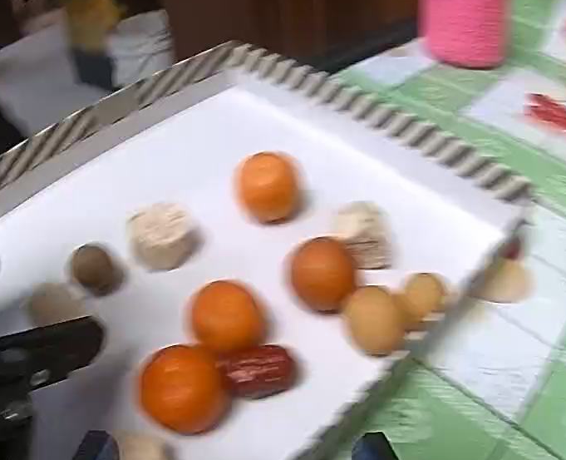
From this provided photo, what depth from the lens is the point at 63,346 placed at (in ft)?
0.497

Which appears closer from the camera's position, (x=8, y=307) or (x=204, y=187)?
(x=8, y=307)

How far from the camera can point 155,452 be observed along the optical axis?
0.520 ft

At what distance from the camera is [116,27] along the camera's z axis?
1.881 metres

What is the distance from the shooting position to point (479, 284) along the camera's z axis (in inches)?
9.00

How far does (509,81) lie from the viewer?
16.08 inches

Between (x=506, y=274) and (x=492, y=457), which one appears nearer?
(x=492, y=457)

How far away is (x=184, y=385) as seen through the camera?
0.542 ft

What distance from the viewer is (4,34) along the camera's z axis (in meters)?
3.135

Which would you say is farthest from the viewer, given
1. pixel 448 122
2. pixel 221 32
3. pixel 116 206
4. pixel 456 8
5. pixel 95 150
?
pixel 221 32

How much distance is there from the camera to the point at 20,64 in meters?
2.734

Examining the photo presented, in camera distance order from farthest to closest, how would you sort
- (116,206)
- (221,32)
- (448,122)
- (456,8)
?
(221,32)
(456,8)
(448,122)
(116,206)

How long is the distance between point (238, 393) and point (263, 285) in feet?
0.193

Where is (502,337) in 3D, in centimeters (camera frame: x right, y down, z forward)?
(9.9, 4.4, 21.0)

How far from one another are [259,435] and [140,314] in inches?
3.11

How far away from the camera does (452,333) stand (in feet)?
0.701

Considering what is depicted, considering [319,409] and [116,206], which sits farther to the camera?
[116,206]

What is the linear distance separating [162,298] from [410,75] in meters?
0.294

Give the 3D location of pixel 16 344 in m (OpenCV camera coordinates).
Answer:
(-0.079, 0.032, 0.135)

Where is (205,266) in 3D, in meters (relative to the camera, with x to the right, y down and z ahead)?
(-0.036, 0.017, 0.238)

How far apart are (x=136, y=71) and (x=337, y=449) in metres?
1.859

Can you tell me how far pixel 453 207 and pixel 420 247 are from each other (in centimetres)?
3.6

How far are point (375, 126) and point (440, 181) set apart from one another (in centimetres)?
4.9
